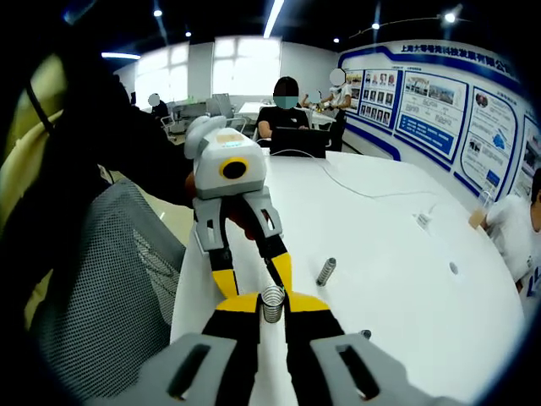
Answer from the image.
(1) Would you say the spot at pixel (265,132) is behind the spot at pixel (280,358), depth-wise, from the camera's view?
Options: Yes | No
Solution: Yes
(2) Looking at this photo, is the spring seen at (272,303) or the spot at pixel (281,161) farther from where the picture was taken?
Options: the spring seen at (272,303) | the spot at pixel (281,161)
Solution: the spot at pixel (281,161)
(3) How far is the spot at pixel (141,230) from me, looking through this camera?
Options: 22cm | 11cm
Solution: 22cm
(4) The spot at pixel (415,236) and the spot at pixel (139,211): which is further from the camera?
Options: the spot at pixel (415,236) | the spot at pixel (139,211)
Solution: the spot at pixel (415,236)
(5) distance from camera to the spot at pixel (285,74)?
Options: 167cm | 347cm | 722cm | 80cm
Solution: 347cm
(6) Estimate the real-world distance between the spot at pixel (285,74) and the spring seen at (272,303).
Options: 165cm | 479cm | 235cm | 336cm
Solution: 479cm
